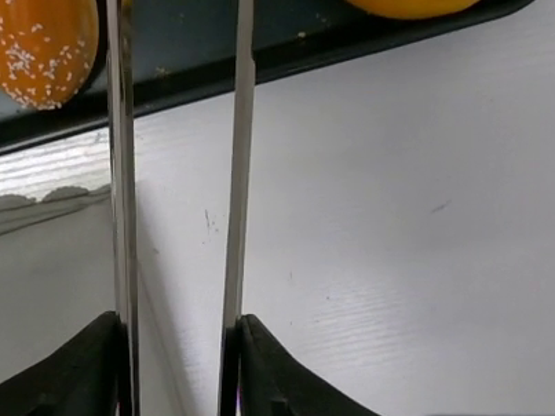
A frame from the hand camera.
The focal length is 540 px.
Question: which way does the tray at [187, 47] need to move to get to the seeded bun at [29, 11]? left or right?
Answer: left

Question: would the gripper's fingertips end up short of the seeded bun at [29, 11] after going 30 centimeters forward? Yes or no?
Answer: No

